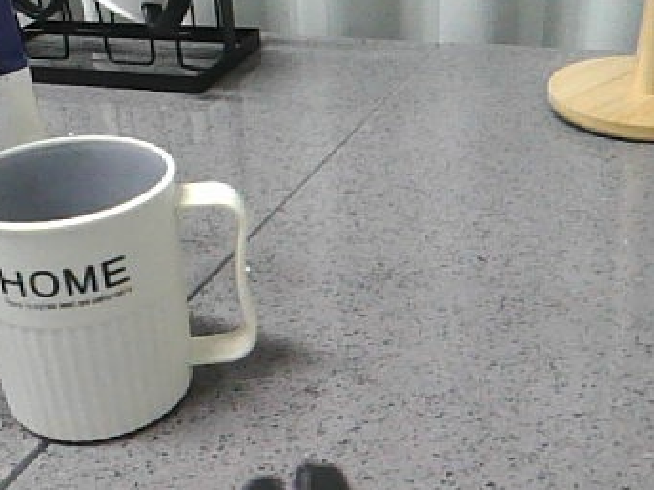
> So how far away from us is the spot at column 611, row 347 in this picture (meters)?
roughly 0.400 m
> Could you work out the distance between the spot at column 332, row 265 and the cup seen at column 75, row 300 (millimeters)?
roughly 174 mm
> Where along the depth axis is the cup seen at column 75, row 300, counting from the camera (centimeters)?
roughly 32.4 cm
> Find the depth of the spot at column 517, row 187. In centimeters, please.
roughly 54.5 cm
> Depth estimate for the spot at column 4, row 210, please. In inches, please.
roughly 14.0 in
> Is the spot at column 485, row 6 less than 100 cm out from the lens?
yes
